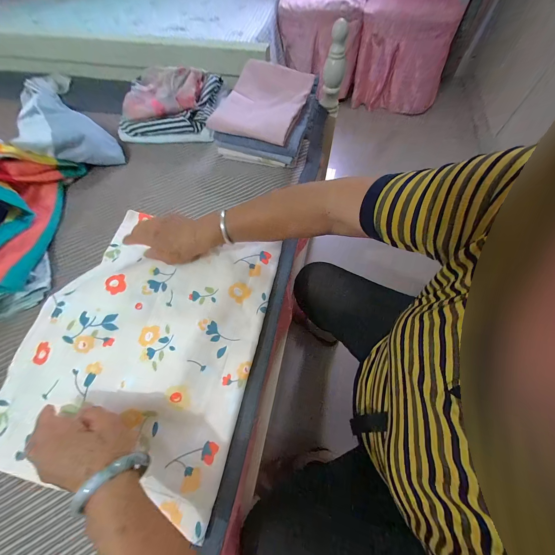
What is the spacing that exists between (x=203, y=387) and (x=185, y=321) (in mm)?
101

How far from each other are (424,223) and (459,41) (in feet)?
6.207

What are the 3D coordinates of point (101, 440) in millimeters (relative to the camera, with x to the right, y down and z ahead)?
(-190, 175, 260)

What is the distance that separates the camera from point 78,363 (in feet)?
1.159

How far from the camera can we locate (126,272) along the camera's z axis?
1.335 feet

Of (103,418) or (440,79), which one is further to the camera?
(440,79)

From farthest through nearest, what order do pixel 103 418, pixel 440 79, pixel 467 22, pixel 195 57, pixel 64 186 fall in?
pixel 440 79 → pixel 467 22 → pixel 195 57 → pixel 64 186 → pixel 103 418

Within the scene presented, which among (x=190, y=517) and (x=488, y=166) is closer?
(x=488, y=166)

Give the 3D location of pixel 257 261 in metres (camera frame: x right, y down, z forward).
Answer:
(-0.037, -0.028, 0.435)

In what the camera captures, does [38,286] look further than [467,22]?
No

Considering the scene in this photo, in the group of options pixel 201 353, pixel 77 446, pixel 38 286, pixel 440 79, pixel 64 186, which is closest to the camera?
pixel 77 446

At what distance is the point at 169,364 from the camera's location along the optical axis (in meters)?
0.353

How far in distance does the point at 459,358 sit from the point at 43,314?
1.877ft

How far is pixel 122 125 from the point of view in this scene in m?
0.622

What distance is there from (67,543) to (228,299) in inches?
14.11

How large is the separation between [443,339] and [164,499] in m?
0.382

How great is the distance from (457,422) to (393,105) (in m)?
1.961

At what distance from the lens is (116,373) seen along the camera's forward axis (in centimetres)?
35.0

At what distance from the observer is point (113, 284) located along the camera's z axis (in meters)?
0.397

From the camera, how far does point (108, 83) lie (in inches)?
30.57

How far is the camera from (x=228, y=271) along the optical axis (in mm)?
415

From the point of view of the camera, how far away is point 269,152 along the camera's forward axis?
21.44 inches

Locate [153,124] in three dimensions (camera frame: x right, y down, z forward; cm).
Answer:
(-30.3, -37.6, 59.3)
